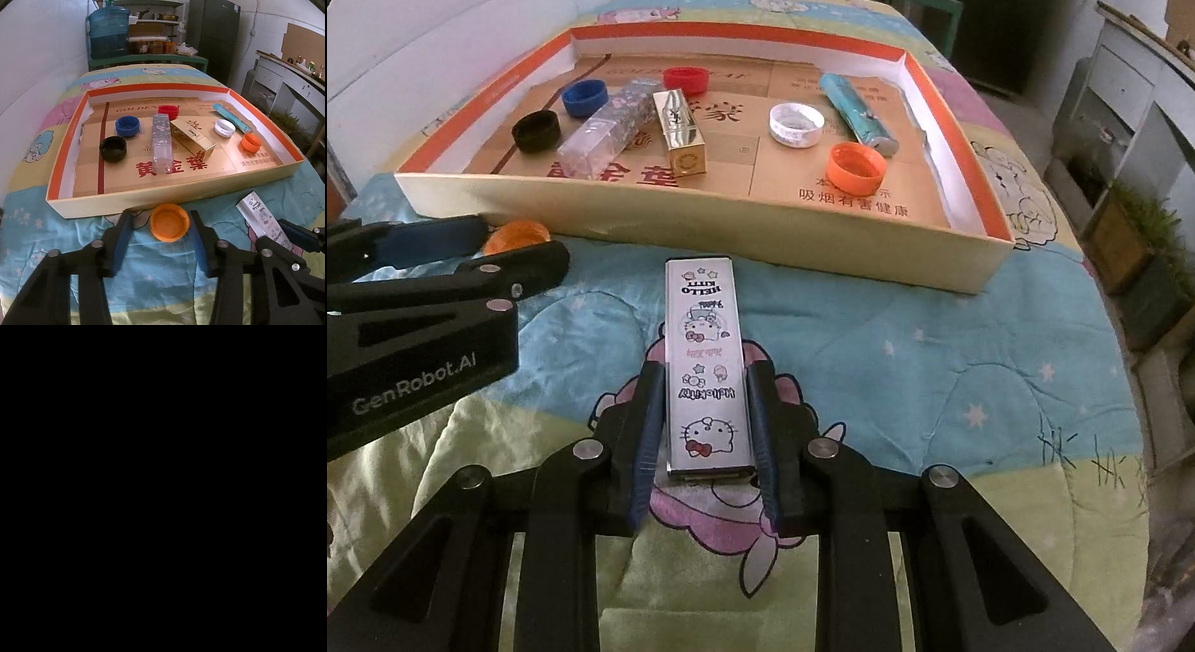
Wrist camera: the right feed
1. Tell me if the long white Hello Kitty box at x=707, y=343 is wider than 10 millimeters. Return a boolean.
True
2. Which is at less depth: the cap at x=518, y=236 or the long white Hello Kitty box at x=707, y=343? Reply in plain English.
The long white Hello Kitty box is nearer.
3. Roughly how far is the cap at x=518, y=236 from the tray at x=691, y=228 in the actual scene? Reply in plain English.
The distance is about 76 millimeters.
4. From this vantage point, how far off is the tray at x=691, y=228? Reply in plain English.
150 millimeters or so.
